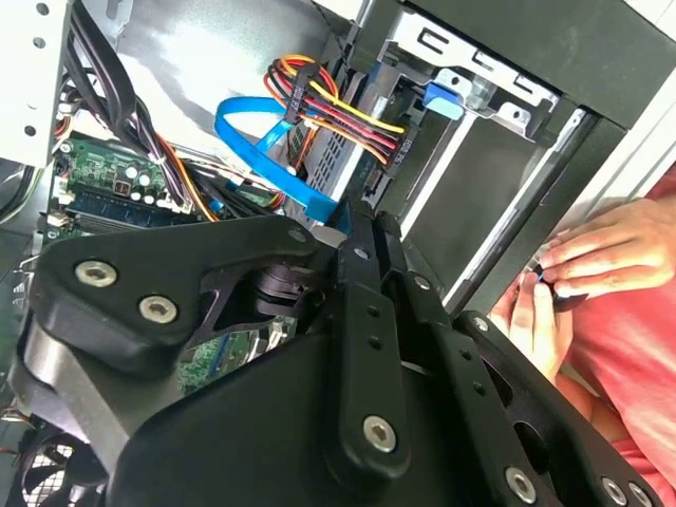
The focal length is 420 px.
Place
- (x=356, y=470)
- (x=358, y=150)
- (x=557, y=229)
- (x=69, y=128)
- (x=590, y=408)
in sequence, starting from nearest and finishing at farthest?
1. (x=356, y=470)
2. (x=358, y=150)
3. (x=69, y=128)
4. (x=557, y=229)
5. (x=590, y=408)

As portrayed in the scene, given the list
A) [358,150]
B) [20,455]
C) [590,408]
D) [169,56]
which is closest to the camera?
[358,150]

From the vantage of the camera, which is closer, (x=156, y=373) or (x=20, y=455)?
(x=156, y=373)

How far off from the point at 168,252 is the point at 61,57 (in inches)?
4.00

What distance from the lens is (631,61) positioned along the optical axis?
168 mm

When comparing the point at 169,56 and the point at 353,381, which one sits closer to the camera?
the point at 353,381

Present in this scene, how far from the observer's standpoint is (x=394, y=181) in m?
0.198

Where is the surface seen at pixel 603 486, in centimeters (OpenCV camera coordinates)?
(4.9, 4.3, 7.6)

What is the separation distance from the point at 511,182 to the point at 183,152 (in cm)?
23.6

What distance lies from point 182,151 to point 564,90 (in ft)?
0.852

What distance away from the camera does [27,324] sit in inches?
2.64

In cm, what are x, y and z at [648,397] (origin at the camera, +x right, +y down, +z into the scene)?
(43.4, 20.3, 57.6)

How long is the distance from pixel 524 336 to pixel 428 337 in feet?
1.347

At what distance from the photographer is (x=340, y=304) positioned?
91 millimetres

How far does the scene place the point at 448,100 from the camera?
0.173m

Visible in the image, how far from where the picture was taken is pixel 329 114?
177 millimetres

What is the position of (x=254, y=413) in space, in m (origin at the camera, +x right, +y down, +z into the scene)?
(-0.013, 0.025, 0.065)

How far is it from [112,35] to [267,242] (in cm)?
19.1

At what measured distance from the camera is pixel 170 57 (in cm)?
28.4

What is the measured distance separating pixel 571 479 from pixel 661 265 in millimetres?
408

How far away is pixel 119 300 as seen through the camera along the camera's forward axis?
0.067m

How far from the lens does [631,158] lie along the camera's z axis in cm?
42.0
